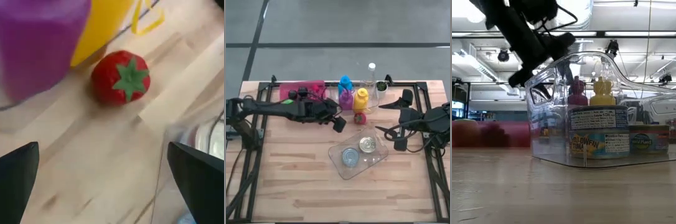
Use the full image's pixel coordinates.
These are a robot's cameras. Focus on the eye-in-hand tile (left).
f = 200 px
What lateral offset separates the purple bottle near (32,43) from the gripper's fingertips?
Left 4.5 centimetres.

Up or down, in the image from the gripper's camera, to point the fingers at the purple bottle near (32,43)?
Up.

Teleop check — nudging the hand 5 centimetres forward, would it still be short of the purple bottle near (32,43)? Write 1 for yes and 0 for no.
0

